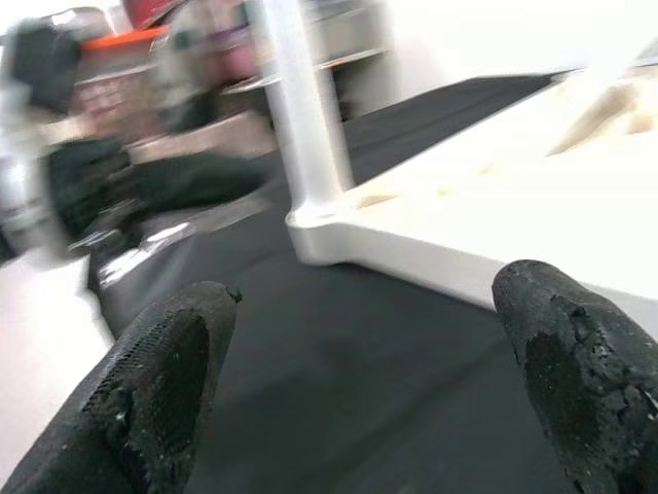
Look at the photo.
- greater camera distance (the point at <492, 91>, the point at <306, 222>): point at <492, 91>
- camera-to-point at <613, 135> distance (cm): 39.8
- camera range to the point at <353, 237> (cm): 32.4
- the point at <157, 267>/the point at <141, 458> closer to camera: point at <141, 458>
